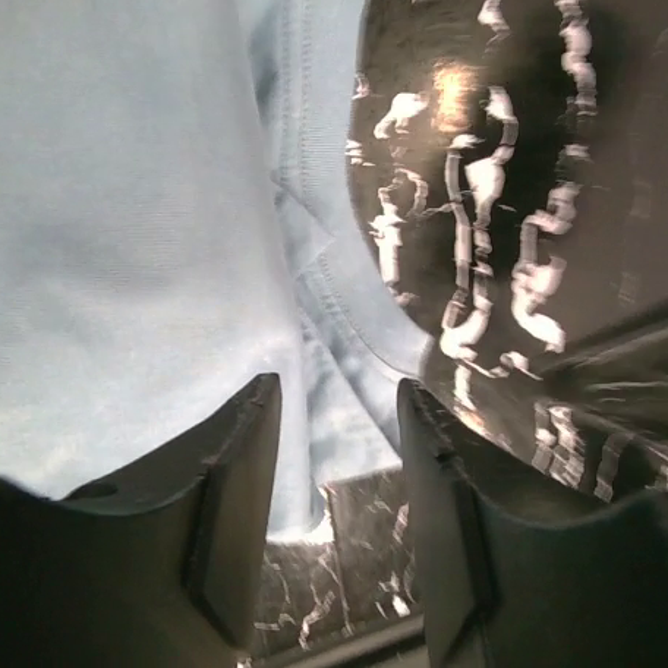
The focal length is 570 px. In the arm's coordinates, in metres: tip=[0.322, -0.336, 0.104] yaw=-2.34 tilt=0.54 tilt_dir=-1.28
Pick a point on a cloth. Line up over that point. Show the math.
Cloth: at (117, 235)
Going straight down, the gripper lands at: (277, 283)
Gap right in the picture ≈ -0.058 m
Gap up in the picture ≈ 0.025 m
Picture right, in the arm's axes = (cos(yaw), sin(yaw)) = (cos(-2.34), sin(-2.34)) = (-0.696, -0.718)
Picture up, in the arm's axes = (-sin(yaw), cos(yaw)) = (0.718, -0.696)
Move = gap right × picture right + gap up × picture up = -0.058 × (-0.696, -0.718) + 0.025 × (0.718, -0.696) = (0.058, 0.024) m
Goal = tip + move = (0.322, -0.336) + (0.058, 0.024) = (0.380, -0.312) m
Distance to move = √(0.058² + 0.024²) = 0.063 m
Already lined up (within 0.02 m)? 0.063 ≥ 0.02, so no
